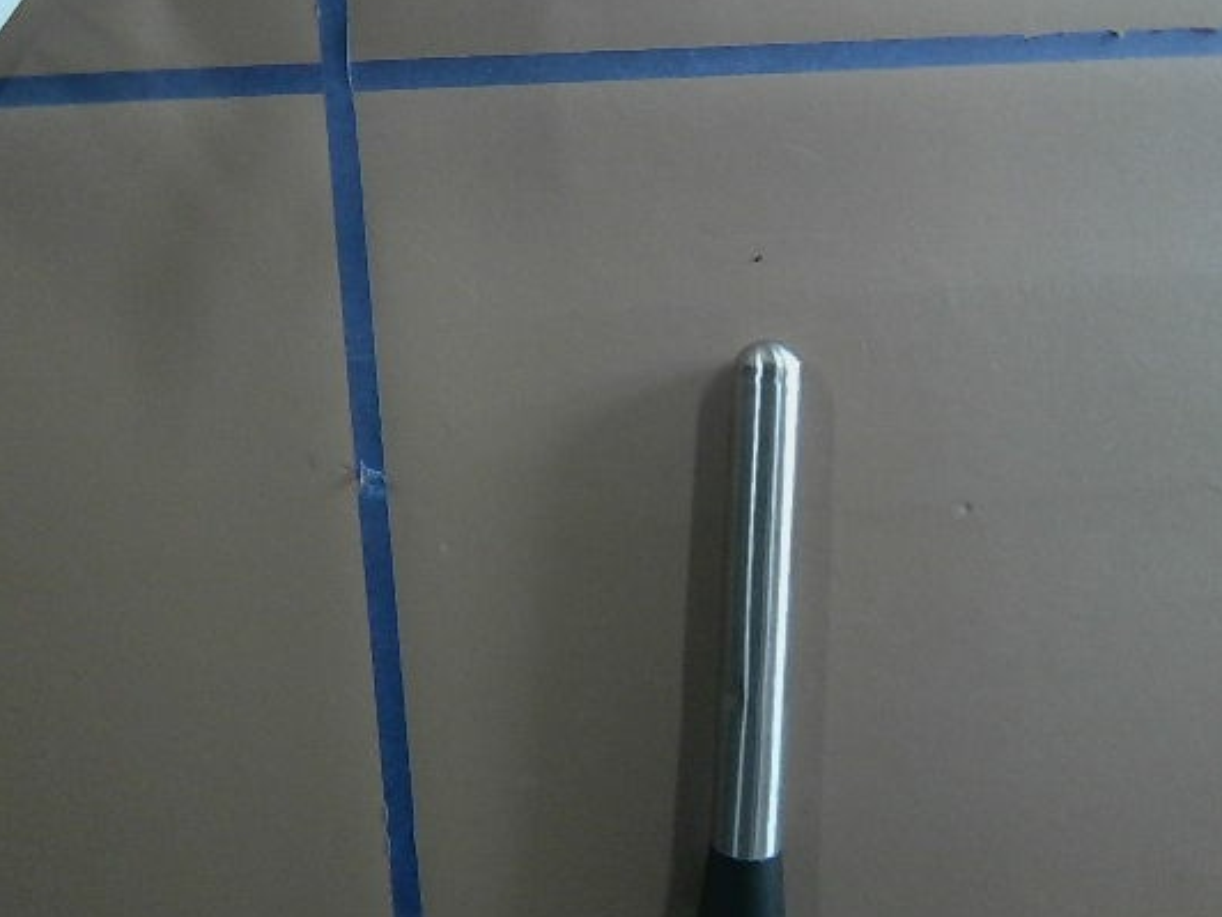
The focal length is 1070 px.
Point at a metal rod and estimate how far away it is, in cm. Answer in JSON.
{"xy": [768, 380], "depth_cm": 36.6}
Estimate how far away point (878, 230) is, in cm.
36.8
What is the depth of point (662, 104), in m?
0.36
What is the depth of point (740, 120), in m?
0.36
